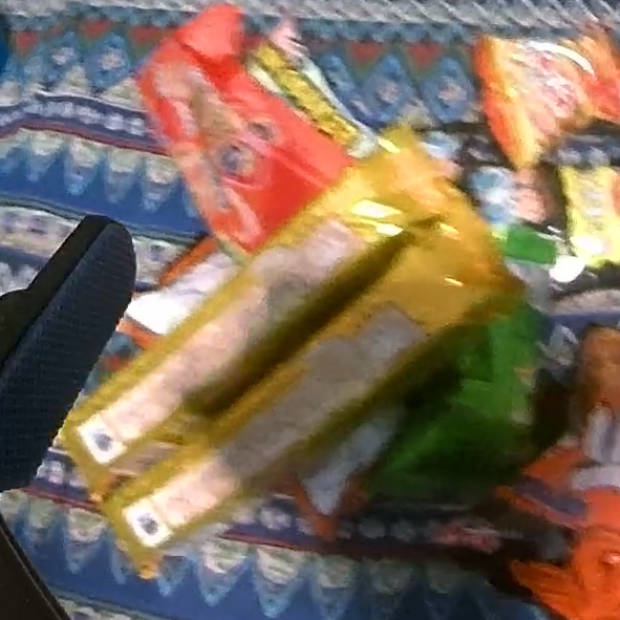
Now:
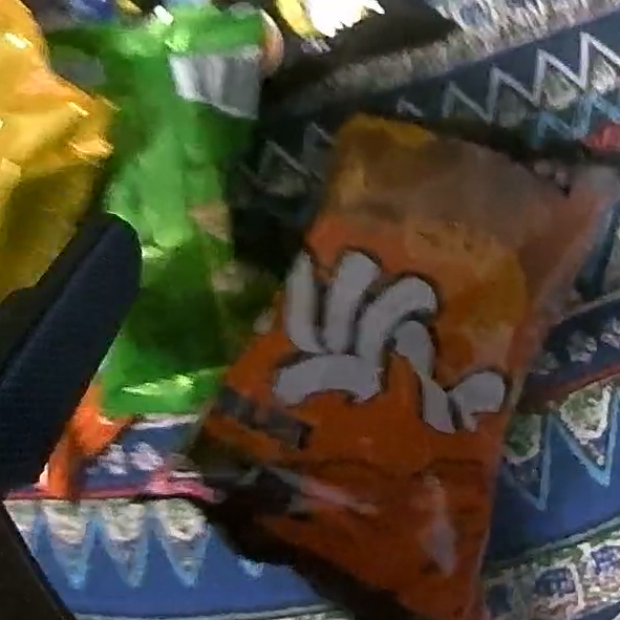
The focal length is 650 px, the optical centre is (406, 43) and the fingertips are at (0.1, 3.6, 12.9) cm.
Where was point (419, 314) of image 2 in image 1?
out of view
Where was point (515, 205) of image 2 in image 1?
out of view
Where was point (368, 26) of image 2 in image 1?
out of view
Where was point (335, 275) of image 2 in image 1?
[618, 420]
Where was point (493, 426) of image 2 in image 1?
out of view
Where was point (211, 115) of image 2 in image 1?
[527, 306]
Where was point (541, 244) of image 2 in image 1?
out of view
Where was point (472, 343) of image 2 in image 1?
out of view
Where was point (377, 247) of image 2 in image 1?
out of view
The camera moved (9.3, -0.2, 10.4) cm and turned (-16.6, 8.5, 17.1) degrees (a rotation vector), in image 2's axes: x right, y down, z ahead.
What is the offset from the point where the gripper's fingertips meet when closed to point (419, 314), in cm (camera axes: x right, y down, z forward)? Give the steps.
Match in image 1: out of view, so can't triangulate
Depth ≈ 13.9 cm
Right of the camera ≈ 0.3 cm
Down from the camera ≈ 6.2 cm
Offset = (right, down, depth) − fingertips = (0.3, 6.2, 13.9) − (0.1, 3.6, 12.9) = (0.2, 2.6, 1.0) cm
Would the fingertips close on that exact spot? no
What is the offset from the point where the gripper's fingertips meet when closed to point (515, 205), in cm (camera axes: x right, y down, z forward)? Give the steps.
Match in image 1: out of view, so can't triangulate
Depth ≈ 16.6 cm
Right of the camera ≈ 2.9 cm
Down from the camera ≈ 4.3 cm
Offset = (right, down, depth) − fingertips = (2.9, 4.3, 16.6) − (0.1, 3.6, 12.9) = (2.8, 0.7, 3.7) cm
Would the fingertips close on that exact spot? no
